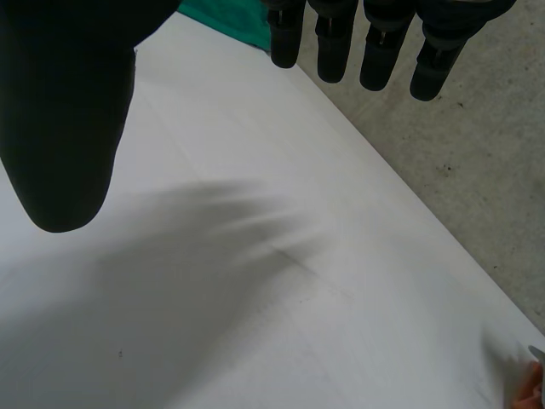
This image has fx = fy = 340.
The distance from the camera to the surface at <312, 317> is 8 inches.
The scene depth at the surface at <375, 211> is 17 inches.
Along the camera's viewing axis, the surface at <197, 148> is 10 inches out.
Taking depth into account, the surface at <375, 211> and the surface at <197, 148> are 10 inches apart.
